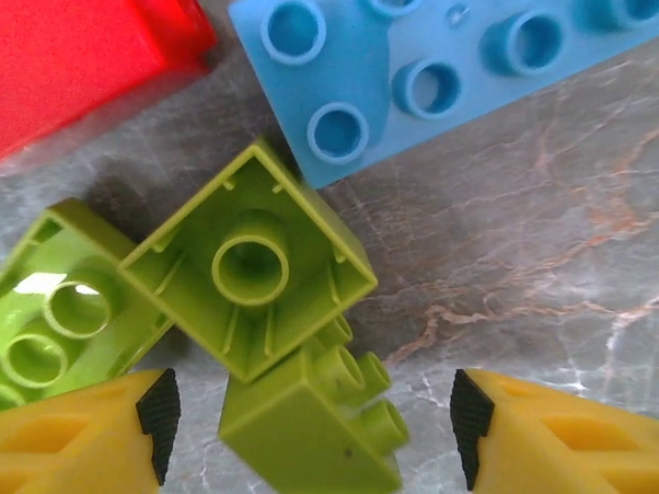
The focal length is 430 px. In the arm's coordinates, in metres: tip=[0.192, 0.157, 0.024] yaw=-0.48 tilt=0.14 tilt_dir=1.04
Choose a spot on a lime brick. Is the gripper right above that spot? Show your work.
Lime brick: pixel (308, 434)
Spot straight below the gripper: (314, 388)
Error right in the picture ≈ -0.001 m
Error up in the picture ≈ 0.006 m (as if seen from straight overhead; perspective puts the point's pixel below the landing spot)
Picture right, in the arm's axes = (cos(yaw), sin(yaw)) = (cos(-0.48), sin(-0.48)) = (0.887, -0.462)
Picture up, in the arm's axes = (-sin(yaw), cos(yaw)) = (0.462, 0.887)
Move = error right · picture right + error up · picture up = -0.001 · (0.887, -0.462) + 0.006 · (0.462, 0.887) = (0.002, 0.006) m
New position = tip + move = (0.192, 0.157) + (0.002, 0.006) = (0.194, 0.163) m
Length of the move = √(0.002² + 0.006²) = 0.006 m
Lined up (within 0.02 m)? 0.006 < 0.02, so yes
